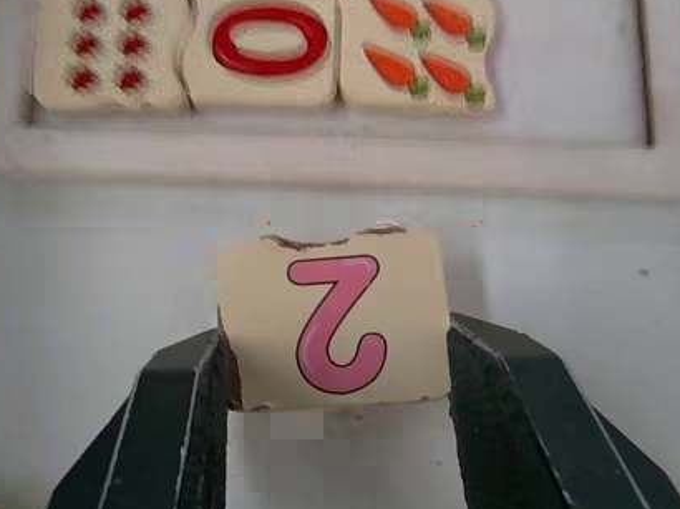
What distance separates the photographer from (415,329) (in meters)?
0.097

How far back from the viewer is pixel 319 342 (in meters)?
0.096

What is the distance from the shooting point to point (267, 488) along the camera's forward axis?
10.0 centimetres

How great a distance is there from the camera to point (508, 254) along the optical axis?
11.5 centimetres

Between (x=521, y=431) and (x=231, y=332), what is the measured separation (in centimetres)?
4.5

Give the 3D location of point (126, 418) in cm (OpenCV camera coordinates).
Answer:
(-2.4, 1.8, 6.9)

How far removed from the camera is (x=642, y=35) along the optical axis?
0.127m

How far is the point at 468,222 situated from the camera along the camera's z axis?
11.6 centimetres

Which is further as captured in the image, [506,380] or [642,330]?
[642,330]

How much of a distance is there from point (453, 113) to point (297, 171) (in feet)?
0.096

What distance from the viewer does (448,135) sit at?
0.118m

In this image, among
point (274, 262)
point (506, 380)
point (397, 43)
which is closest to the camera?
point (506, 380)

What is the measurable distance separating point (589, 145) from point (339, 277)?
0.054 m

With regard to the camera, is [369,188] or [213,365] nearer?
[213,365]

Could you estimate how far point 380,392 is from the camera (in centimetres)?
9.5

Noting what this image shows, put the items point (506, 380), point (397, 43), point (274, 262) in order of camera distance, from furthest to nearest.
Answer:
point (397, 43), point (274, 262), point (506, 380)

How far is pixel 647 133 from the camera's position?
0.401ft

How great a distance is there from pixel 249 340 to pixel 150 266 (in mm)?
26

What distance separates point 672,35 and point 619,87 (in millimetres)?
15

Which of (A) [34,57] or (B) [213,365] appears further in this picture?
(A) [34,57]

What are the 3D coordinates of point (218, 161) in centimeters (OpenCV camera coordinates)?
(-2.2, -1.6, 11.3)

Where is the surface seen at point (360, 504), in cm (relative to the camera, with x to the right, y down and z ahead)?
(0.3, 3.9, 10.0)

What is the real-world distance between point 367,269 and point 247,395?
2.6 cm
